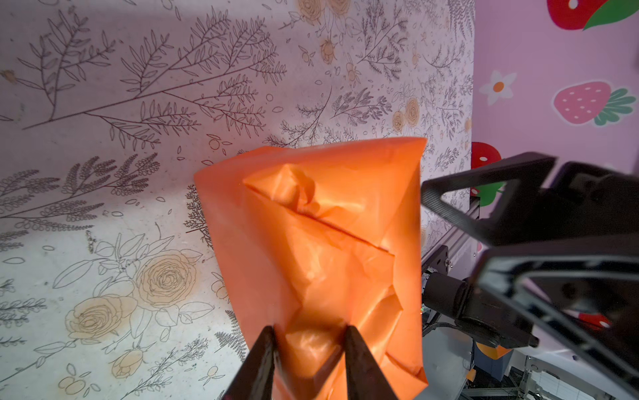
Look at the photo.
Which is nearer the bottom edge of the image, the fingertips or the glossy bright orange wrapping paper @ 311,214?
The fingertips.
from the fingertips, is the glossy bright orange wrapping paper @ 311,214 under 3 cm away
No.
